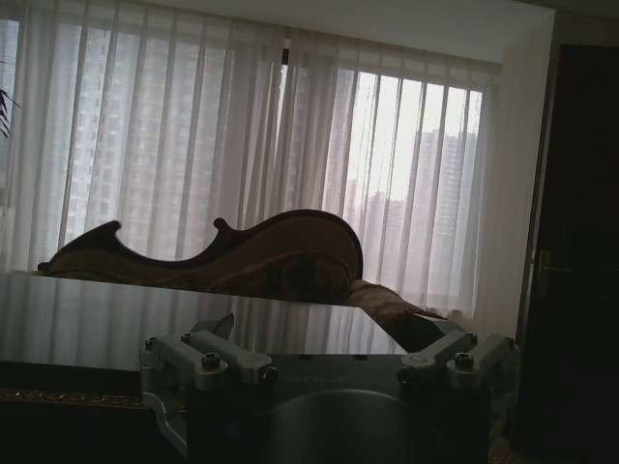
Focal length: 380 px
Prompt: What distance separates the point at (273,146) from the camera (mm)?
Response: 2632

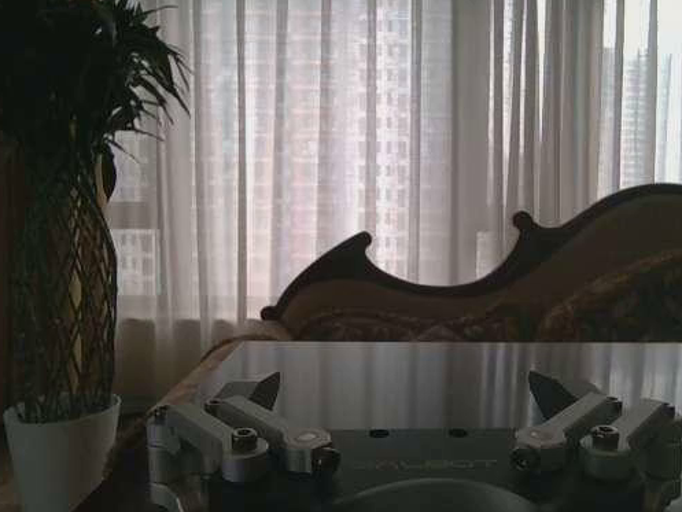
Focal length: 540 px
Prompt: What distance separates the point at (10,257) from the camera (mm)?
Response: 2208

